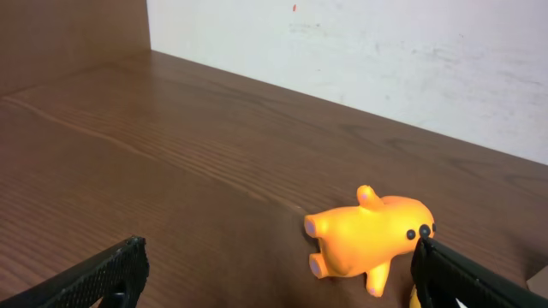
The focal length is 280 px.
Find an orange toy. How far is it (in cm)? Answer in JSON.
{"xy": [368, 232], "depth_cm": 24.5}
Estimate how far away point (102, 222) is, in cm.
28.3
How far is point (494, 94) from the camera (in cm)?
50.5
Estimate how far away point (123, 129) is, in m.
0.42
